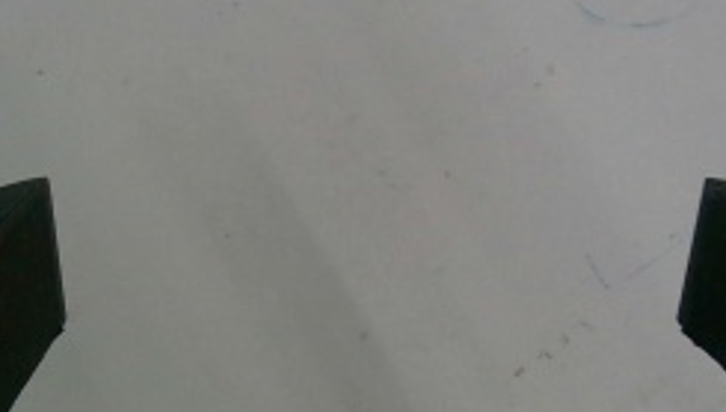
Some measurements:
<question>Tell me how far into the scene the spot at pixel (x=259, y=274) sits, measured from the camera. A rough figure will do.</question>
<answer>About 23 centimetres</answer>
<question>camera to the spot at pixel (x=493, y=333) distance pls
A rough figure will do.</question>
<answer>About 24 centimetres</answer>
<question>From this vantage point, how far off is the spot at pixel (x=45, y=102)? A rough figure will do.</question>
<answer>About 22 centimetres</answer>
